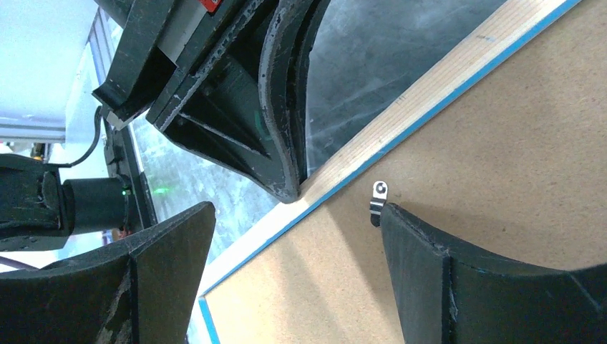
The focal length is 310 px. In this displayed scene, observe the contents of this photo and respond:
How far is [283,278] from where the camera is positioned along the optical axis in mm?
201

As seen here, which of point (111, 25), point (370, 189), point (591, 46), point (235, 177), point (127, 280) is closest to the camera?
point (127, 280)

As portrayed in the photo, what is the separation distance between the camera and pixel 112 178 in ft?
1.200

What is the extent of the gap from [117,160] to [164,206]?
0.116 meters

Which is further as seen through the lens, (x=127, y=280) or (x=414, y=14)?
(x=414, y=14)

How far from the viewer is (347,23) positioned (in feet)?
0.587

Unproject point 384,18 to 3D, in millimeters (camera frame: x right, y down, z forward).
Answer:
(40, -81, 164)

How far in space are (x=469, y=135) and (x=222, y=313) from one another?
220mm

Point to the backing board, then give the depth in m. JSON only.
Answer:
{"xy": [501, 158], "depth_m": 0.123}

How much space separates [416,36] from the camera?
153mm

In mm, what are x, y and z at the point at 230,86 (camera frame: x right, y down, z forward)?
(-33, -35, 129)

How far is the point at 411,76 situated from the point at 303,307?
14.6cm

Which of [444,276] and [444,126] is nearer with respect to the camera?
[444,276]

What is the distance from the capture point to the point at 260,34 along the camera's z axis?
4.32 inches

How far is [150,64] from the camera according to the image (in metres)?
0.121

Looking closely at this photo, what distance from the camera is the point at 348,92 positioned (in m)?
0.180

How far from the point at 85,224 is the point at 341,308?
0.304 meters

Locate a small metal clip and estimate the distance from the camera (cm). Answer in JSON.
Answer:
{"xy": [378, 201], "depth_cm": 15.7}

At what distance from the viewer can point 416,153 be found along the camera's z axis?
144 mm
